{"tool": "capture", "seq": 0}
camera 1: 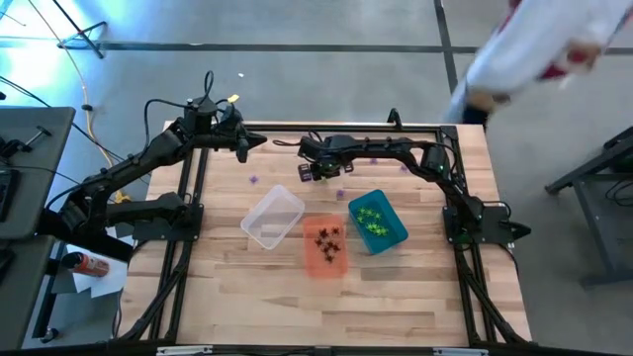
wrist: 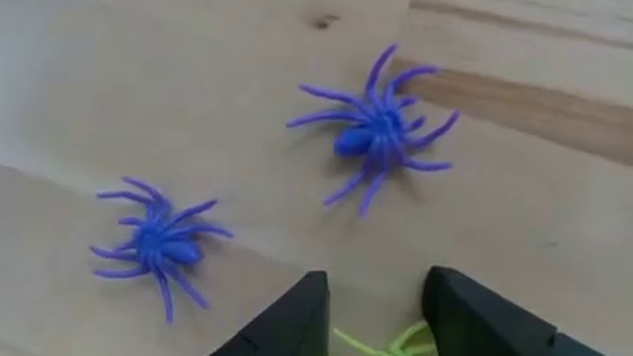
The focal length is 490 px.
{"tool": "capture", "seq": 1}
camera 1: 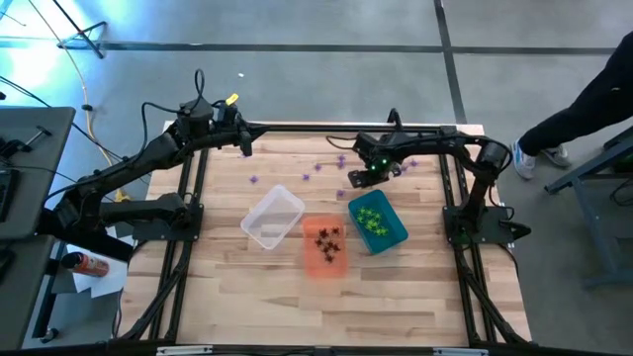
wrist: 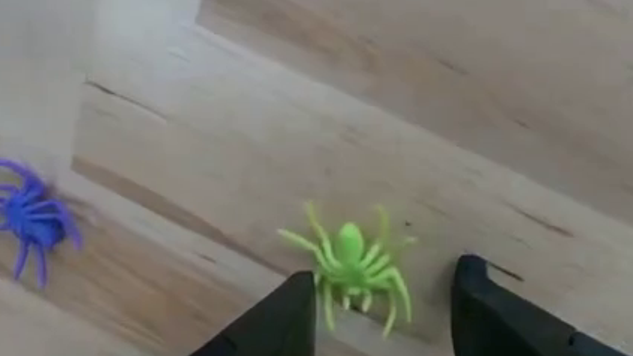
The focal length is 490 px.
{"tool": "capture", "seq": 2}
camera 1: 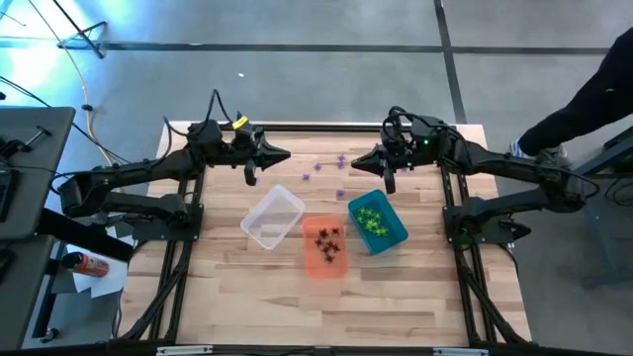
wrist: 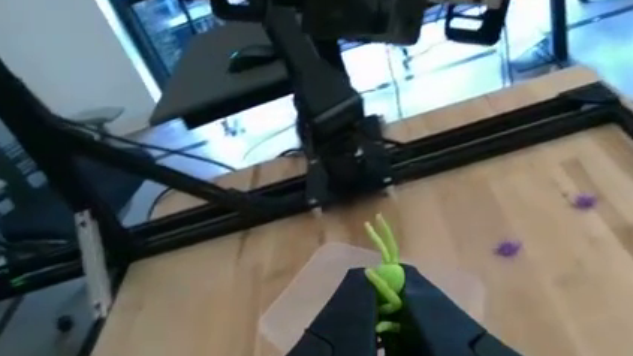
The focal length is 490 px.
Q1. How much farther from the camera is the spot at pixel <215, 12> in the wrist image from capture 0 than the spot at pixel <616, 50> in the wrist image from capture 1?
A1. 2.7 cm

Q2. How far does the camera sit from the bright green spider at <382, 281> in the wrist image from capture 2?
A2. around 9.5 cm

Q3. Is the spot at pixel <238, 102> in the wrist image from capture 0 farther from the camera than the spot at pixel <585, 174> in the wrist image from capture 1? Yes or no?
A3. yes

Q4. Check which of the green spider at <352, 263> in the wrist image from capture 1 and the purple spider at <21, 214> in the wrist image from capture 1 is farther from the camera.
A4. the purple spider

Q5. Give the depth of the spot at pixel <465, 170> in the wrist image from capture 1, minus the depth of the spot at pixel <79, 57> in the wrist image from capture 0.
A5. -2.0 cm

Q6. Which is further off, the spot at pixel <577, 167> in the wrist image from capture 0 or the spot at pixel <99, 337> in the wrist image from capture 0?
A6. the spot at pixel <99, 337> in the wrist image from capture 0

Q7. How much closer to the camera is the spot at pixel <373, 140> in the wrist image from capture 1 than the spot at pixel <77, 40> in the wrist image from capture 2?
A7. 317.8 cm

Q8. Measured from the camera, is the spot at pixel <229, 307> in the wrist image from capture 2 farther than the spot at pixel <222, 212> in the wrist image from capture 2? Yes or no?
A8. no

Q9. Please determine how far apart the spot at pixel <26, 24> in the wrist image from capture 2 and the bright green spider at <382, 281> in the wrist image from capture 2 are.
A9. around 367.2 cm

